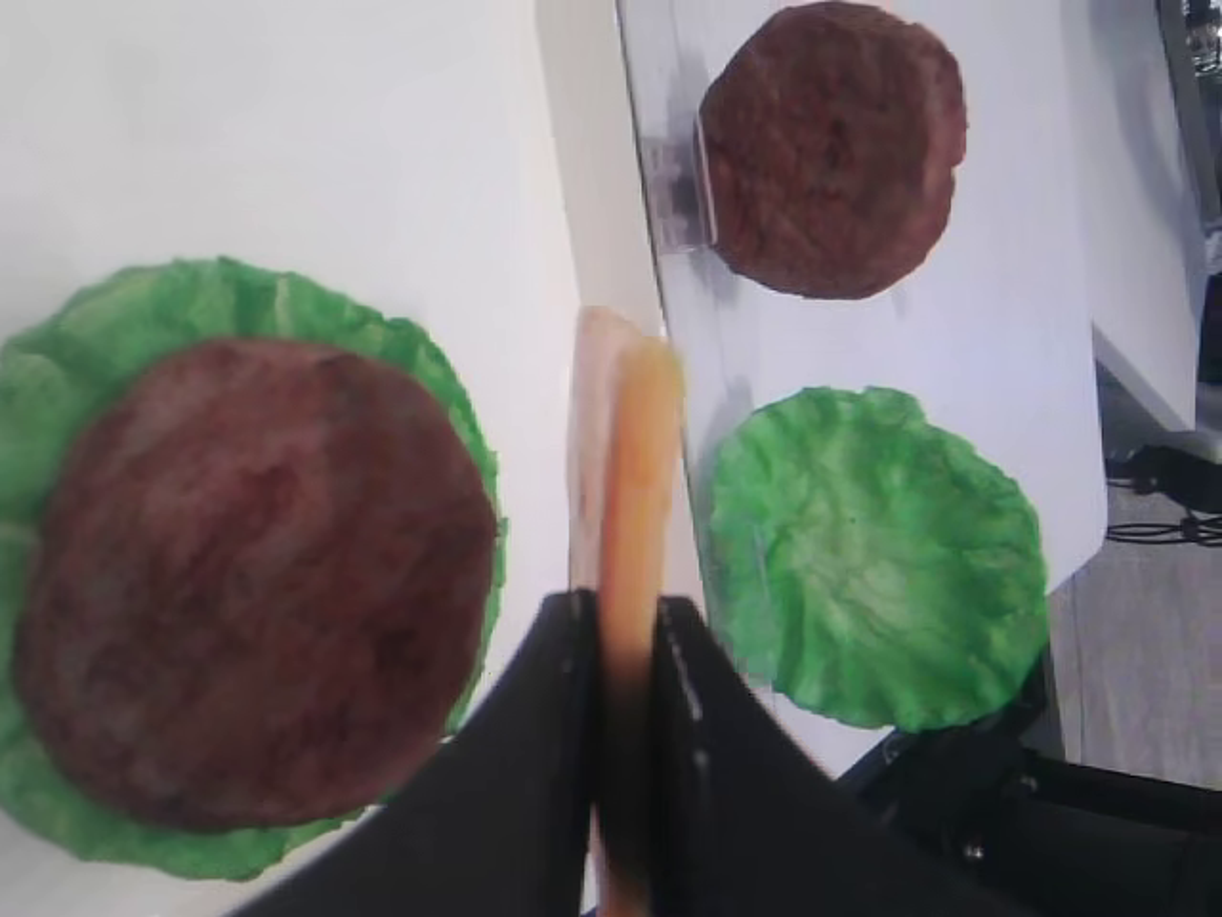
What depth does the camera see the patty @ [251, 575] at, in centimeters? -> About 16.9 cm.
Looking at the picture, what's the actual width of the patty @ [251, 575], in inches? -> About 3.3 in.
